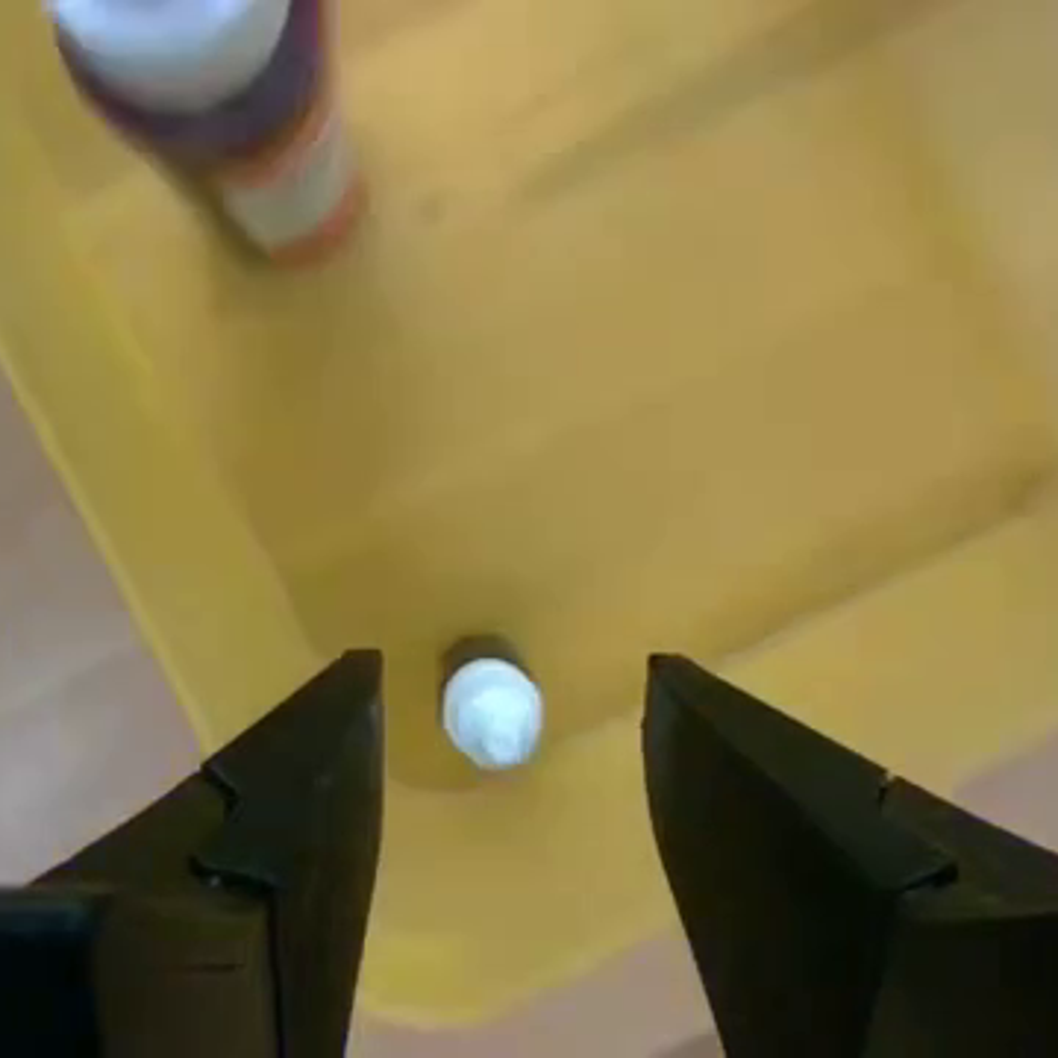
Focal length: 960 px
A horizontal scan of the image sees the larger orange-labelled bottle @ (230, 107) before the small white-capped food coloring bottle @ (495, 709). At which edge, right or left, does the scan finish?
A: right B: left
A

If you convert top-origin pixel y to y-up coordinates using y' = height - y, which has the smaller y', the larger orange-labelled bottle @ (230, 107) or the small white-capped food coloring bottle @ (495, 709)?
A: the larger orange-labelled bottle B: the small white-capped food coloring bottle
B

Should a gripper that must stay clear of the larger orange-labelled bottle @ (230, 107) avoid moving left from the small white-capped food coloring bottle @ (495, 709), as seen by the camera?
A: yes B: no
A

